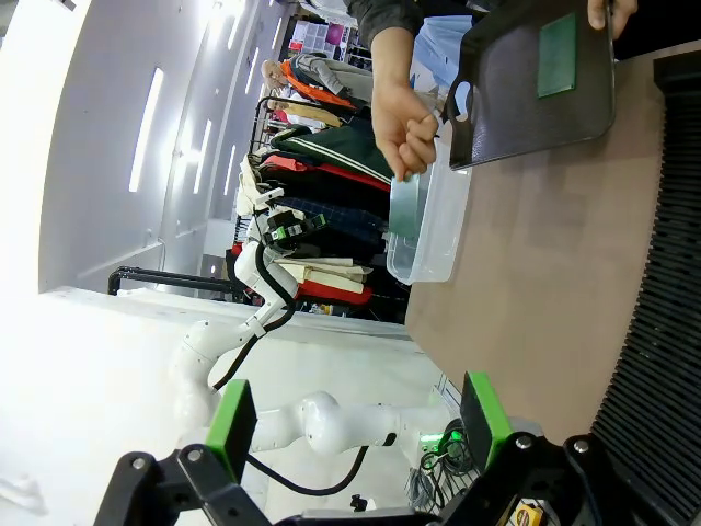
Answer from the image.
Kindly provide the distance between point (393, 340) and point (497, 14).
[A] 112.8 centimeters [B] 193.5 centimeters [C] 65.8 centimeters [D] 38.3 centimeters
[B]
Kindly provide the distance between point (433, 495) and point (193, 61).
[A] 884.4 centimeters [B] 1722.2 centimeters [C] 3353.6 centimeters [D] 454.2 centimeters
[D]
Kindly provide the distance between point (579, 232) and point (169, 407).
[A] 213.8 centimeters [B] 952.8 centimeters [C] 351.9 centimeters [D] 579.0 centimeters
[A]
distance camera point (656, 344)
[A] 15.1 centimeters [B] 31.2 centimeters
[B]
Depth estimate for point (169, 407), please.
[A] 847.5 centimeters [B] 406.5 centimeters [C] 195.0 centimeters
[C]
